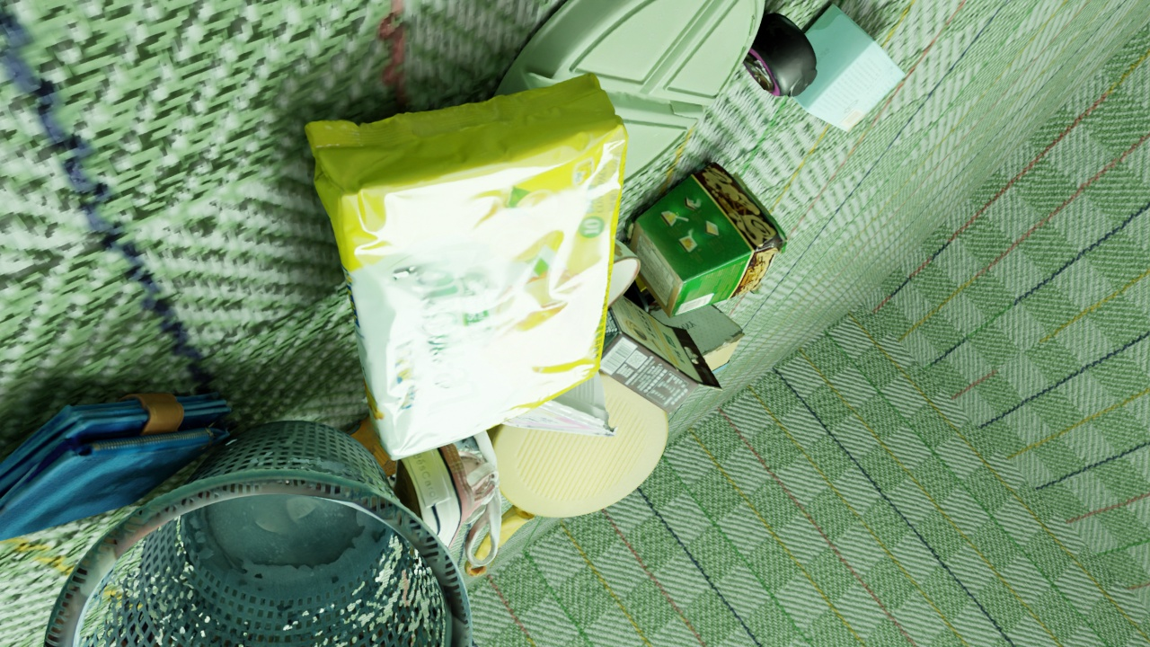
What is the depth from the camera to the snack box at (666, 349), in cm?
78.7
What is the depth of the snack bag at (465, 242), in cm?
48.4
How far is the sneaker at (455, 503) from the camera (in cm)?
67.9
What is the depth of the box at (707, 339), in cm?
94.9
